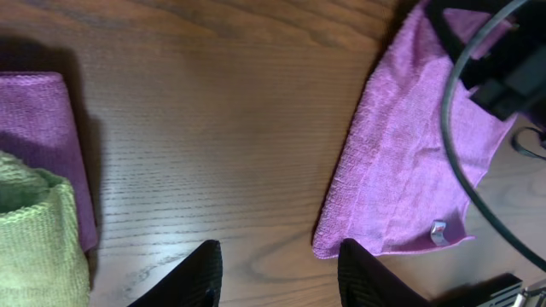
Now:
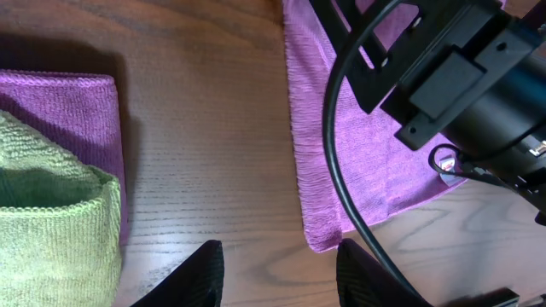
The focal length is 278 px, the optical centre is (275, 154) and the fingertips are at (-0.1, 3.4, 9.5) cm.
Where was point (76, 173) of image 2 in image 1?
[19, 177]
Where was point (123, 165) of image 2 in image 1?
[83, 167]
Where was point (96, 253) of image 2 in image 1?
[52, 261]
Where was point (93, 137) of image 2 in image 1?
[41, 139]
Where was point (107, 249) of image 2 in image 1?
[64, 255]
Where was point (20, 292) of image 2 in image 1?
out of view
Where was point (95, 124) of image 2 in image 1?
[42, 125]
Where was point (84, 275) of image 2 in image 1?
[44, 284]
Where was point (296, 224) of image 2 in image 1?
[282, 219]
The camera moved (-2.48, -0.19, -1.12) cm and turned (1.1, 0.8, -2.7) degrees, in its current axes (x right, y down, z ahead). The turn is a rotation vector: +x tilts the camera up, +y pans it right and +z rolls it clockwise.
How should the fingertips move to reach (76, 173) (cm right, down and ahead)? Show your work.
Match in image 1: (19, 177)
Lens distortion: small
Without the rotation = (19, 177) rotated by (-1.1, -0.8, 2.7) degrees = (10, 170)
Shift in x = 10 - 76 = -66 px
Pixels from centre = 10 - 275 = -265 px
Depth = (focal length × move right - pixels from centre × move ahead) / shift = (278 × (-2.48) - (-265) × (-1.12)) / (-66) = (-689.44 - 296.8) / (-66) = -986.24 / (-66) = 14.9 cm
Right of the camera = (x - centre x) × depth / focal length = (76 - 275) × 14.9 / 278 = -10.7 cm
Down from the camera = (y - centre y) × depth / focal length = (173 - 154) × 14.9 / 278 = 1.0 cm
From the fingertips = (right, down, depth) - fingertips = (-10.7, 1.0, 14.9) - (-0.1, 3.4, 9.5) = (-10.6, -2.4, 5.4) cm
Between the fingers? no
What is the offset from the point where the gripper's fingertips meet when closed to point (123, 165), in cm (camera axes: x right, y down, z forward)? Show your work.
Match in image 1: (83, 167)
Lens distortion: small
Without the rotation = (83, 167) rotated by (-1.1, -0.8, 2.7) degrees = (77, 163)
Shift in x = 77 - 123 = -46 px
Pixels from centre = 77 - 275 = -198 px
Depth = (focal length × move right - pixels from centre × move ahead) / shift = (278 × (-2.48) - (-198) × (-1.12)) / (-46) = (-689.44 - 221.76) / (-46) = -911.2 / (-46) = 19.8 cm
Right of the camera = (x - centre x) × depth / focal length = (123 - 275) × 19.8 / 278 = -10.8 cm
Down from the camera = (y - centre y) × depth / focal length = (165 - 154) × 19.8 / 278 = 0.8 cm
From the fingertips = (right, down, depth) - fingertips = (-10.8, 0.8, 19.8) - (-0.1, 3.4, 9.5) = (-10.7, -2.6, 10.3) cm
Between the fingers? no
